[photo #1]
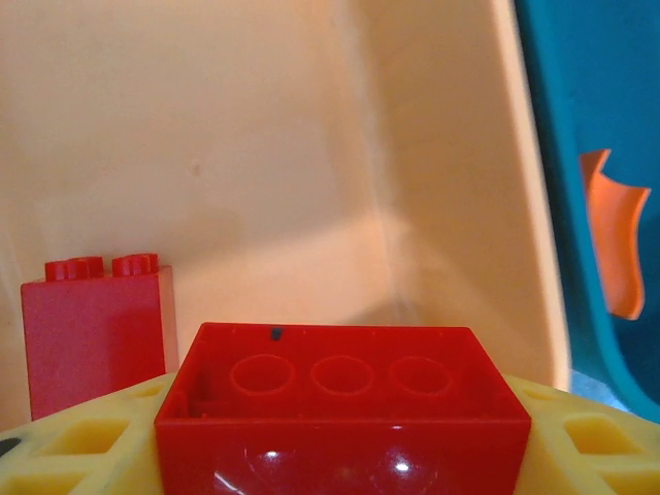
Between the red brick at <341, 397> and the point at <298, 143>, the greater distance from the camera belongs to the point at <298, 143>.
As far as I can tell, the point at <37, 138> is 120 millimetres from the camera.
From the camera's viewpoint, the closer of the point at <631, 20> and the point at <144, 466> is the point at <144, 466>.
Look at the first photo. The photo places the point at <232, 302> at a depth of 140 millimetres.
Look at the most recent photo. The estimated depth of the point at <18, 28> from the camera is 118 millimetres.
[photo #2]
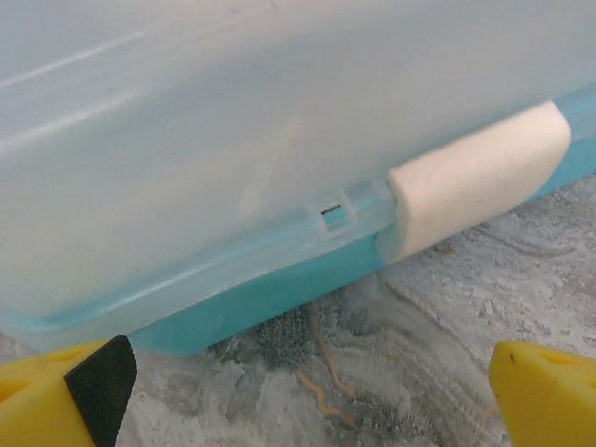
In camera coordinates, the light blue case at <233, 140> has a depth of 78 millimetres.
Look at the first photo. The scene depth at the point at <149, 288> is 104 millimetres.
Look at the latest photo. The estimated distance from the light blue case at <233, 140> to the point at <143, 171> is 20 millimetres.
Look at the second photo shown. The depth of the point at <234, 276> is 94 millimetres.
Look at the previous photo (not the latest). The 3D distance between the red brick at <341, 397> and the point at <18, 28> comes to 139 millimetres.
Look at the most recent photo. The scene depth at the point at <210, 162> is 78 millimetres.
